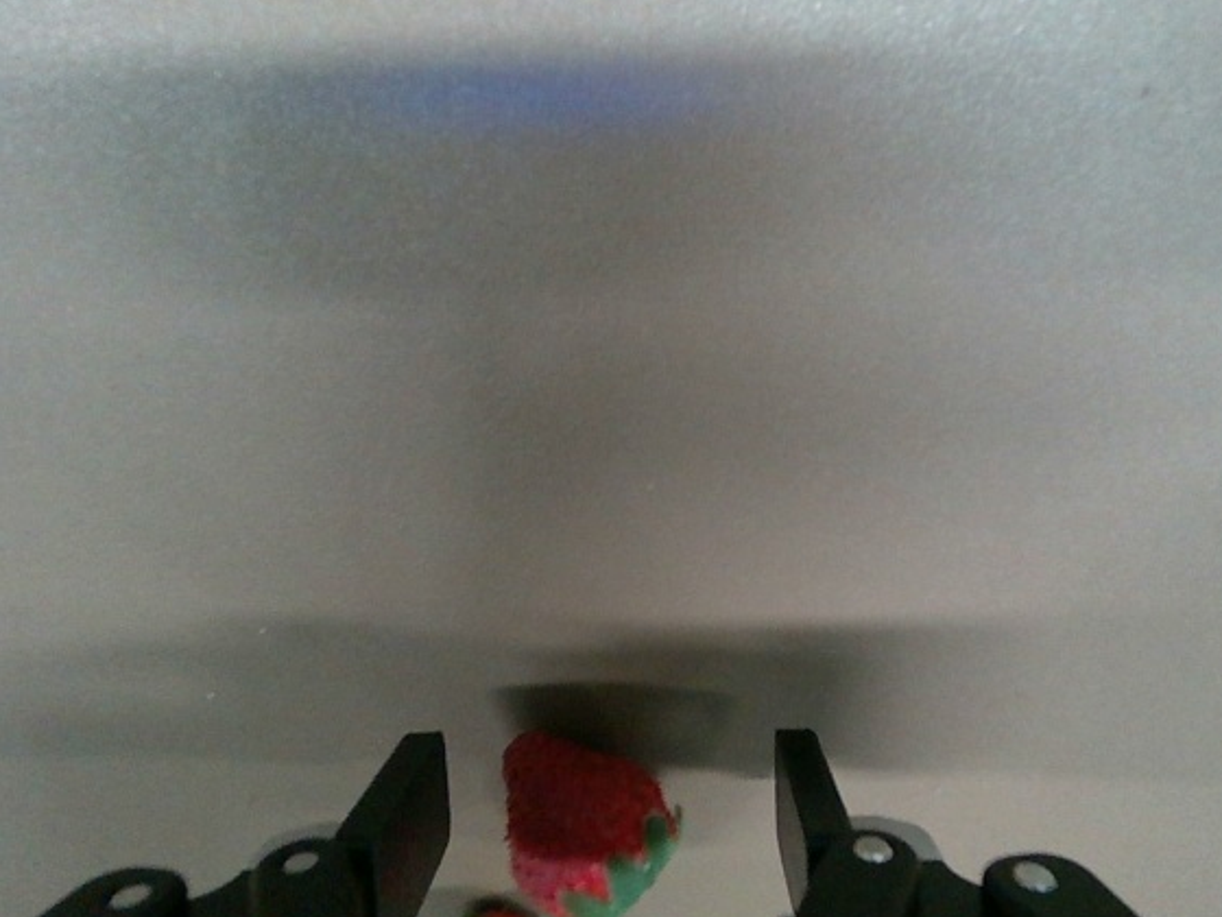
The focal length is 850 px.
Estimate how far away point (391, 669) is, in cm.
16.2
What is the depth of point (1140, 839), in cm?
16.8
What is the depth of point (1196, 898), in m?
0.173
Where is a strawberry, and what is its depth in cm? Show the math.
Location: (590, 824)
Edge pixels: (509, 832), (677, 832)
Apparent size = 677 - 509 = 168 px
Physical size ≈ 3.1 cm
Distance from the camera = focal length × physical size / apparent size = 850 × 3.1 / 168 = 15.7 cm
